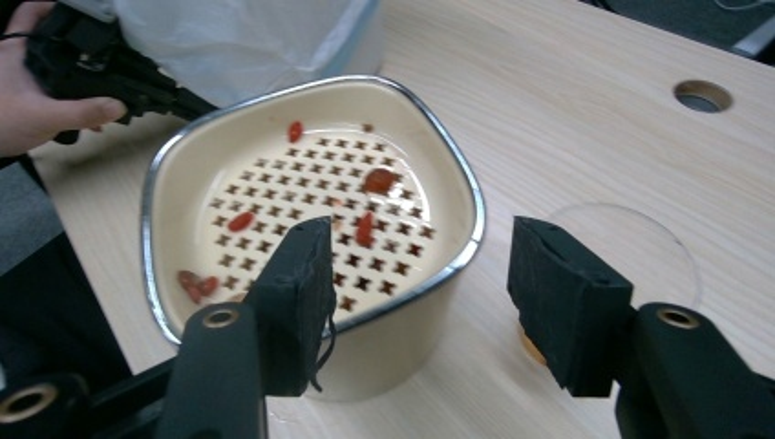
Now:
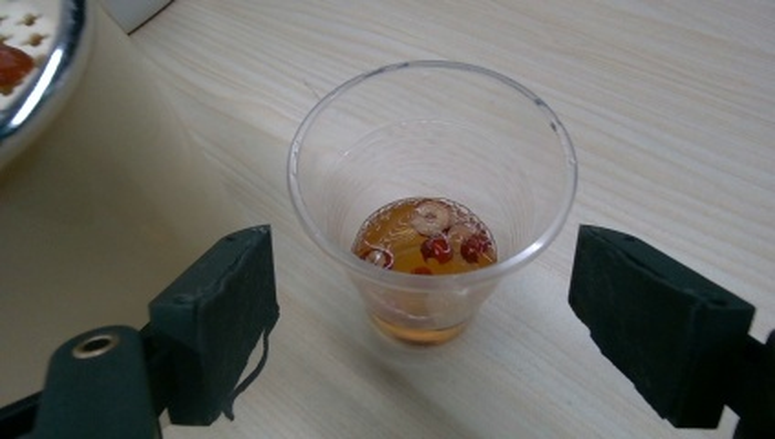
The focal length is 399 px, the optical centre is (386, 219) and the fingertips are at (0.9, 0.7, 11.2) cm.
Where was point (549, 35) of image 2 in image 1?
[664, 150]
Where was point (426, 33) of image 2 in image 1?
[564, 136]
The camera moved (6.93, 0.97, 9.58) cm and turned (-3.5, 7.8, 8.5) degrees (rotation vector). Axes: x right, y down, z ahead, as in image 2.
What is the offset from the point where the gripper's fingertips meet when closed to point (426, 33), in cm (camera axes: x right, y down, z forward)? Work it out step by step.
Match in image 1: (564, 136)
Lens distortion: small
Without the rotation = (564, 136) rotated by (3.5, -7.8, -8.5) degrees = (489, 94)
Disparity in x = 489 - 426 = 63 px
Pixels from centre = 489 - 386 = 103 px
Depth = (focal length * move right - pixels from centre * move ahead) / disparity = (399 * 6.93 - 103 * 9.58) / 63 = (2765.07 - 986.74) / 63 = 1778.33 / 63 = 28.2 cm
Right of the camera = (x - centre x) * depth / focal length = (426 - 386) * 28.2 / 399 = 2.8 cm
Down from the camera = (y - centre y) * depth / focal length = (33 - 219) * 28.2 / 399 = -13.1 cm
From the fingertips = (right, down, depth) - fingertips = (2.8, -13.1, 28.2) - (0.9, 0.7, 11.2) = (1.9, -13.8, 17.0) cm
Between the fingers? no
